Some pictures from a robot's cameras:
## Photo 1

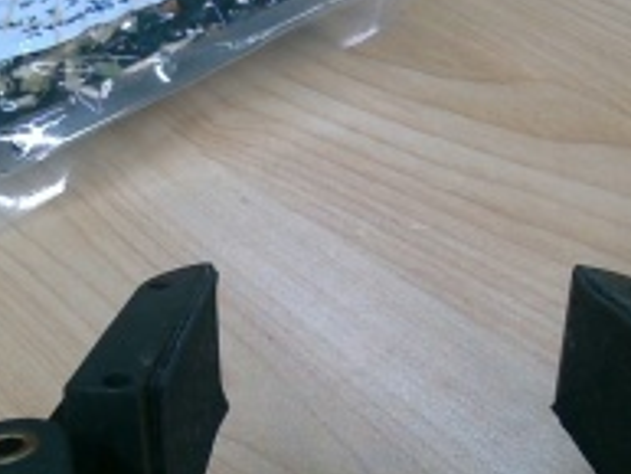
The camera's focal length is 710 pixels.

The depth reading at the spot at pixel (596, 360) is 9.3 cm.
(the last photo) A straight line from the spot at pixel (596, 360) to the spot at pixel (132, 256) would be 12.0 cm long.
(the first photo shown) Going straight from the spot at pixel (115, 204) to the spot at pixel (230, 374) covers 5.9 cm.
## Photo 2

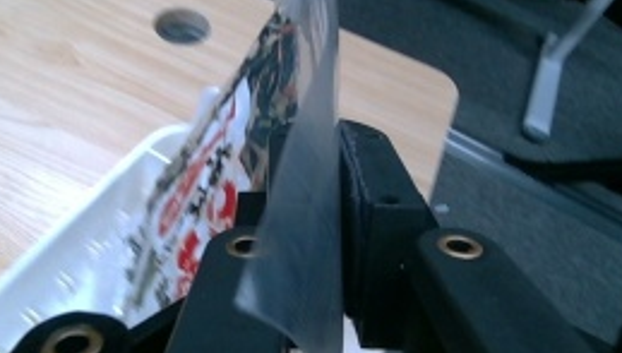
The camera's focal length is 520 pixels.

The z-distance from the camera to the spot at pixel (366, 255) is 8.0 cm.
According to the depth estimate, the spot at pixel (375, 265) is 8.0 cm from the camera.
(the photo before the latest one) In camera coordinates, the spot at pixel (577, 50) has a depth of 22.4 cm.
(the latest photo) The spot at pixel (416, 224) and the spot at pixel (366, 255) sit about 0.9 cm from each other.
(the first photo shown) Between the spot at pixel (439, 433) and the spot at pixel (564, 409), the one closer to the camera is the spot at pixel (564, 409).
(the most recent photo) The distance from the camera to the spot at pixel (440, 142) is 44.3 cm.
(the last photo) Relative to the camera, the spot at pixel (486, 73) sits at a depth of 150.5 cm.
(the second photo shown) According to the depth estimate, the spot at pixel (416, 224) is 7.9 cm from the camera.
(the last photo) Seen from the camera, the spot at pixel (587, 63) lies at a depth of 163.5 cm.
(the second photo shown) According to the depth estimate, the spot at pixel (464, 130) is 135.2 cm from the camera.
